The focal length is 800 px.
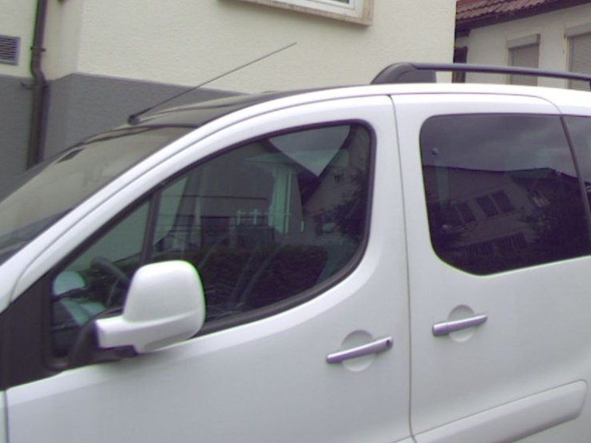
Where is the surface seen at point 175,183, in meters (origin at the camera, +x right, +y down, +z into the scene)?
(-0.32, -0.10, 2.30)

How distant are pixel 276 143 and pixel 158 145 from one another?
33 cm

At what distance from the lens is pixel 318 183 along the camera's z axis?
2.80m

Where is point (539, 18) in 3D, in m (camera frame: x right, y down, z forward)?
(4.01, -3.24, 12.55)

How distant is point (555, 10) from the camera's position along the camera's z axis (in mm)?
12173

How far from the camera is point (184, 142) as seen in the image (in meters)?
2.22

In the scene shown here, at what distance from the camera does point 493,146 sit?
2.78m

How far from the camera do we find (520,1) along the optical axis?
12673mm

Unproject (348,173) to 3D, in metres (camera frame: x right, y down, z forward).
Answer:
(0.17, -0.15, 2.59)

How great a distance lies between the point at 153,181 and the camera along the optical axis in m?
2.25

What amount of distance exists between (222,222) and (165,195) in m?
1.35

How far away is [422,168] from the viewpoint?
2.63 metres

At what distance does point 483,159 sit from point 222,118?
2.99 ft

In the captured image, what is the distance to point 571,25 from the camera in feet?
38.3

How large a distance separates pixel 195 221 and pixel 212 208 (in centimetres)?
9

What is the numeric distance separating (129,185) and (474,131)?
4.36 feet

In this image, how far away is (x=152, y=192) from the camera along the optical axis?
7.40 feet
